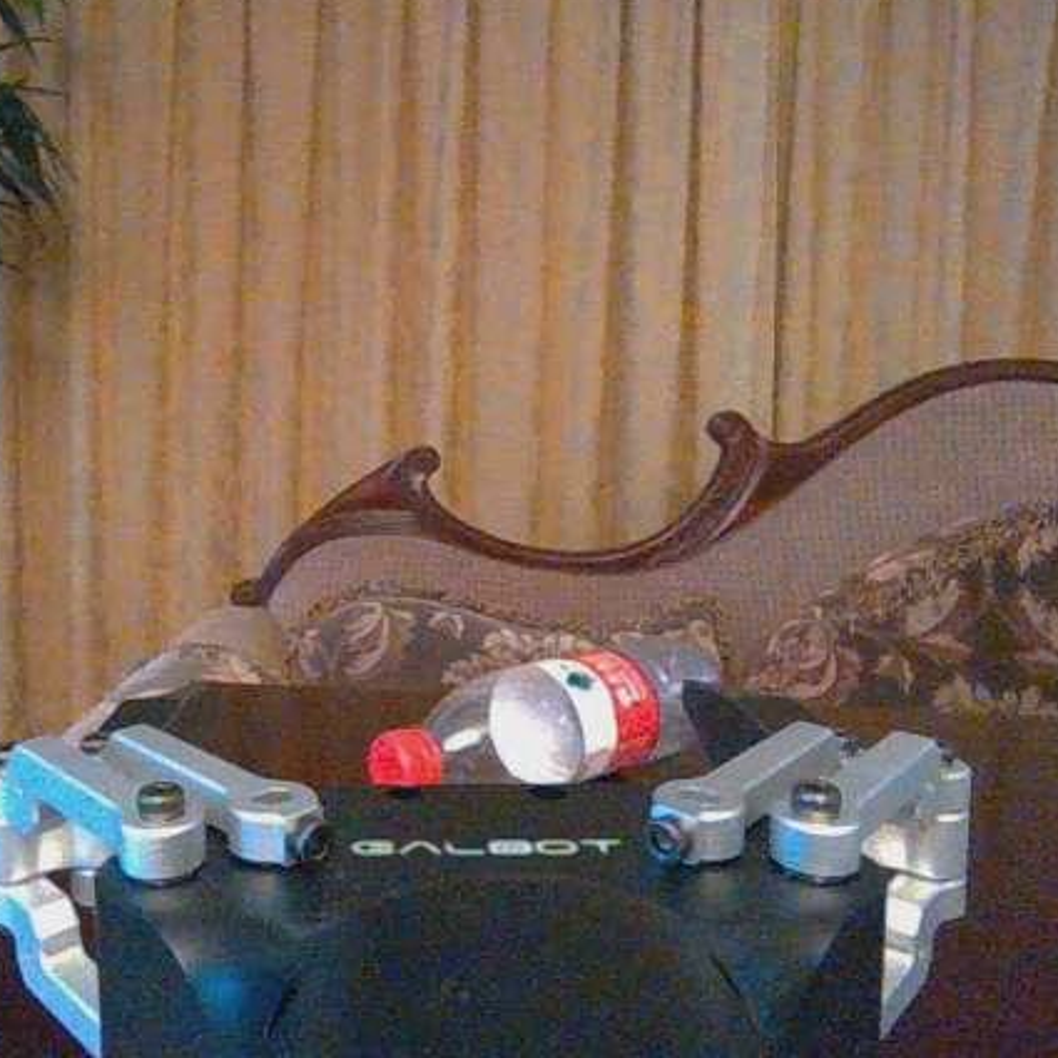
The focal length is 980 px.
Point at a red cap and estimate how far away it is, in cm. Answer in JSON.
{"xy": [404, 758], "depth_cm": 42.5}
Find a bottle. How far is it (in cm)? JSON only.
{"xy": [586, 715], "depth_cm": 46.2}
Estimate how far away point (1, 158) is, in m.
1.932
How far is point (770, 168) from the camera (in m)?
2.192
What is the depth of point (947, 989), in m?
0.330
